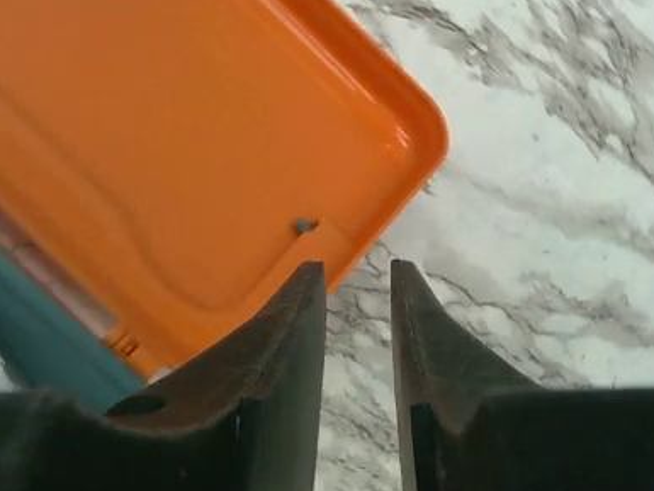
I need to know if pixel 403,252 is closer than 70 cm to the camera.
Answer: Yep.
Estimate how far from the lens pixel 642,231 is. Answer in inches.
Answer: 16.3 in.
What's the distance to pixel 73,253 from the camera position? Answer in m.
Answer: 0.222 m.
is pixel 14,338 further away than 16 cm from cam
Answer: Yep.
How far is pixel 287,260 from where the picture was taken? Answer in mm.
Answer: 260 mm.
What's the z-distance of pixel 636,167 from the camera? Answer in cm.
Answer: 41.9 cm.
